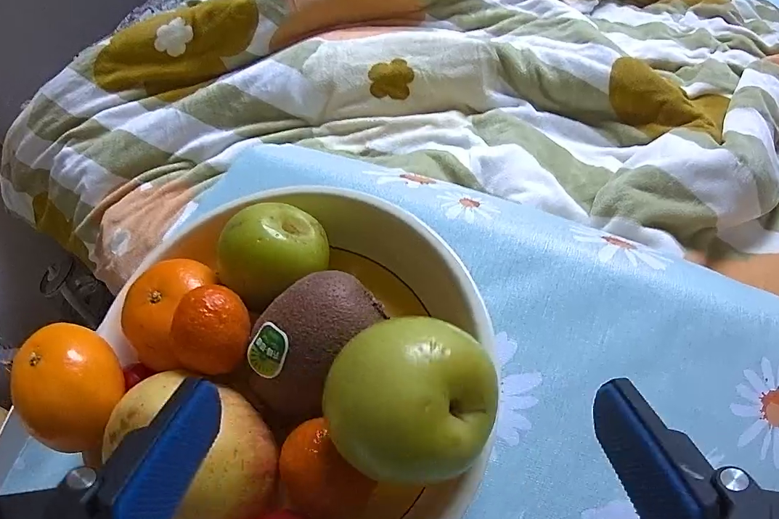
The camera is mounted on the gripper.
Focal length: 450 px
To make 'the large green apple near (412, 398) is ___ the camera than the smaller green apple near (274, 246)' false, which would you put in the blank, farther from or closer to?
Answer:
farther from
Reading the photo row by row from the bottom, which of the stickered kiwi near (312, 335) or the smaller green apple near (274, 246) would you reach first?
Answer:
the stickered kiwi
After rotating the picture half a turn, is the smaller green apple near (274, 246) on the right or left of the large green apple near (412, 398)?
Answer:
right
Suppose the frame gets spun around a half turn. Would the large green apple near (412, 398) then be to the left or right of the smaller green apple near (274, 246)?
Answer:
left
Suppose the wrist-camera picture is spun 180 degrees. Of the smaller green apple near (274, 246) or the large green apple near (412, 398), which ends up closer to the image's top?
Answer:
the large green apple
